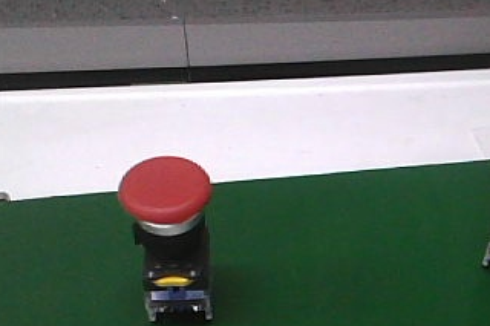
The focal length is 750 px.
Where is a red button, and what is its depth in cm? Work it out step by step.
Position in the image: (164, 190)
Edges: (120, 190), (210, 190)
Size in pixels = 210 − 120 = 90 px
Actual size ≈ 3.6 cm
Depth = focal length × actual size / size in pixels = 750 × 3.6 / 90 = 30.0 cm
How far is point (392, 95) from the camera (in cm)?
59.3
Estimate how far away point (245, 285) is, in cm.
37.0
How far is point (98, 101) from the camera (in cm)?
56.9
